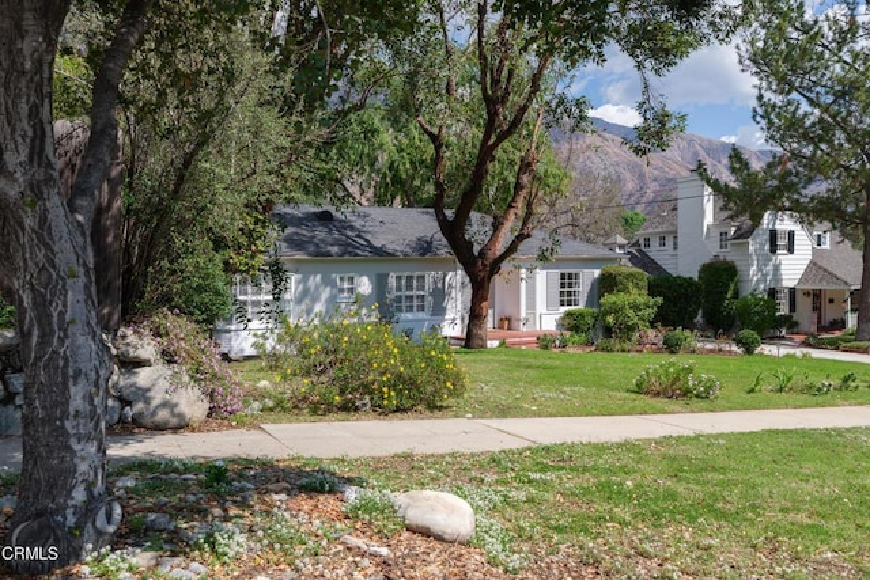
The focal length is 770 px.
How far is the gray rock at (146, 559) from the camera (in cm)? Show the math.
Endpoints: (131, 560), (159, 560)
Physical span ~ 15.6 cm
Span in pixels = 159 - 131 = 28 px
Distance from the camera = focal length * physical span / span in pixels = 770 * 15.6 / 28 = 429.0 cm
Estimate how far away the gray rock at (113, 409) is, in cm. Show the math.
Endpoints: (113, 396), (111, 426)
Physical span ~ 34.3 cm
Span in pixels = sqrt((113 - 111)**2 + (426 - 396)**2) = 30 px
Distance from the camera = focal length * physical span / span in pixels = 770 * 34.3 / 30 = 880.4 cm
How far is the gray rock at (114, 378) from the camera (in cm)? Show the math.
Endpoints: (115, 364), (113, 396)
Physical span ~ 37.0 cm
Span in pixels = sqrt((115 - 113)**2 + (396 - 364)**2) = 32 px
Distance from the camera = focal length * physical span / span in pixels = 770 * 37.0 / 32 = 890.3 cm
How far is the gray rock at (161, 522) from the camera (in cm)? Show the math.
Endpoints: (145, 522), (174, 522)
Physical span ~ 17.7 cm
Span in pixels = 174 - 145 = 29 px
Distance from the camera = focal length * physical span / span in pixels = 770 * 17.7 / 29 = 470.0 cm
